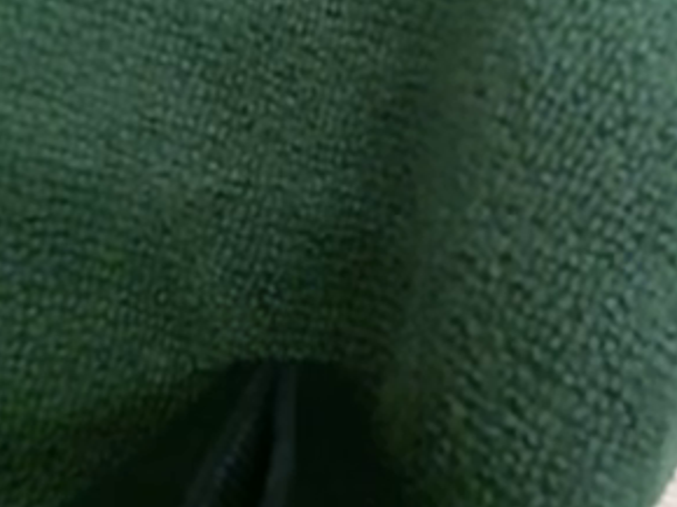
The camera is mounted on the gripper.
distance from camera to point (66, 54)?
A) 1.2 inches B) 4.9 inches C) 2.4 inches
B

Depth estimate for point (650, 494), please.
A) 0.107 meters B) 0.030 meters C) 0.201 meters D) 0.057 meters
A

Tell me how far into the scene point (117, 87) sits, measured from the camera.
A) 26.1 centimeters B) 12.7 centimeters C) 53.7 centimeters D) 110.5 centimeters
B

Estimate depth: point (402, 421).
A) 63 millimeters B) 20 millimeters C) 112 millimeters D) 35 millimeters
C

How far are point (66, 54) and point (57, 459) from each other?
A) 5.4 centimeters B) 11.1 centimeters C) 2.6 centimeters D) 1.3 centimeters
A

